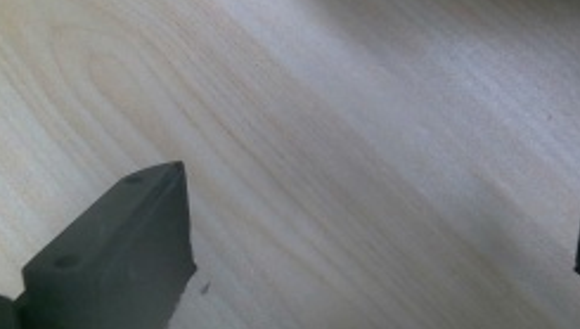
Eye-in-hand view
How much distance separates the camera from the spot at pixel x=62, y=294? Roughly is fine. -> I'd say 0.07 metres.
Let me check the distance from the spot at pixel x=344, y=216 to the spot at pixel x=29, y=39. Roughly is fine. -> 0.10 metres or so.
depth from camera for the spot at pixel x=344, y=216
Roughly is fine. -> The spot at pixel x=344, y=216 sits about 0.13 metres away.
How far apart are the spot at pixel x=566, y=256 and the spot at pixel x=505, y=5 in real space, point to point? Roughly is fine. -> 0.07 metres
